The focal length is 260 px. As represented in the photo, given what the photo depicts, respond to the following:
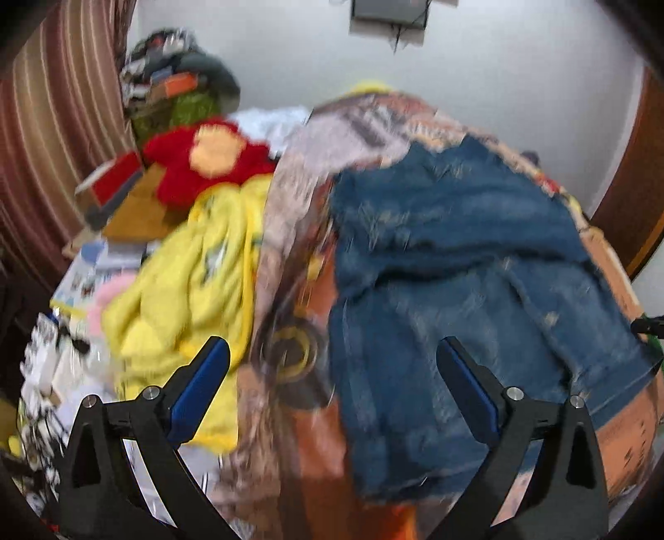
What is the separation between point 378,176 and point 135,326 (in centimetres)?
41.2

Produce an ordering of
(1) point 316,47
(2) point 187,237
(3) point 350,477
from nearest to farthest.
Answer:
(3) point 350,477, (2) point 187,237, (1) point 316,47

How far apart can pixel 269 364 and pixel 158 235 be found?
1.166 feet

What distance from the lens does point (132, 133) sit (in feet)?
3.337

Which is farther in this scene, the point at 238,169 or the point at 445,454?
the point at 238,169

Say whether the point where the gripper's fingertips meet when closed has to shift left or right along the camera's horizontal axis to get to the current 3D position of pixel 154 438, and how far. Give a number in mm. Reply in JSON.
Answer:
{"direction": "left", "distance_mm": 47}

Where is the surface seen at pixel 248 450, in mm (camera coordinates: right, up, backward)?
(-89, -193, -208)

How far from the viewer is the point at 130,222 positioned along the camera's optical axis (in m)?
0.438

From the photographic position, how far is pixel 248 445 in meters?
0.214

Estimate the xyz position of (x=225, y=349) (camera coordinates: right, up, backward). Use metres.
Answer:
(-0.046, -0.035, -0.099)

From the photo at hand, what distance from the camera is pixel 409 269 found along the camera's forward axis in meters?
0.287

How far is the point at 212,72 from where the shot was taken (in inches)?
40.27

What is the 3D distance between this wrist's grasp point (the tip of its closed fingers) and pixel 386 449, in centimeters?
11.4

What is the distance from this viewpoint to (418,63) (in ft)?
3.438

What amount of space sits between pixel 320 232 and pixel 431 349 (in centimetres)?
21.5

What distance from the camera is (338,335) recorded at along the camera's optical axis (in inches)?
9.30

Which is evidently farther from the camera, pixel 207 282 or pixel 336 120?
pixel 336 120

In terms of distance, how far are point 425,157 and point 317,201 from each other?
0.214 metres

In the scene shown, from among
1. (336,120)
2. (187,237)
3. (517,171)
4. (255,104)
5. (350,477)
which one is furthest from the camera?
(255,104)

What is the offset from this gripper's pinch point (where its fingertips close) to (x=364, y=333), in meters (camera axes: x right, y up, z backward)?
(0.031, -0.029, -0.109)

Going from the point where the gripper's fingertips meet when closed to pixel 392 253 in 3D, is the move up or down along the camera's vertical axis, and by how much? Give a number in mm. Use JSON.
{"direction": "up", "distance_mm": 51}

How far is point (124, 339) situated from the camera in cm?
21.3

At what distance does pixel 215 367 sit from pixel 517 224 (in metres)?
0.393

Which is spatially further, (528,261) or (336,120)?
(336,120)

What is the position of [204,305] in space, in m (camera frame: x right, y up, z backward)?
(-0.138, -0.042, -0.250)

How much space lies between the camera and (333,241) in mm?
366

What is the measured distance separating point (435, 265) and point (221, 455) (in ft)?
1.073
